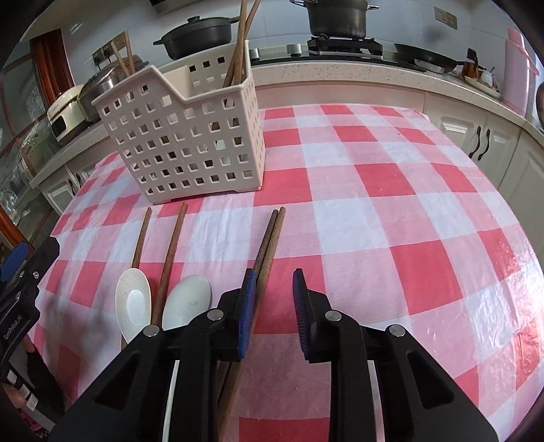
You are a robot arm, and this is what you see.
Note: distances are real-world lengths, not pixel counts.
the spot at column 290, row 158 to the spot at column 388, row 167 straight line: 11.9 centimetres
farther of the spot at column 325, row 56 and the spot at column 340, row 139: the spot at column 325, row 56
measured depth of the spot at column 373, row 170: 21.2 centimetres
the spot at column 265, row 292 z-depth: 14.1 centimetres
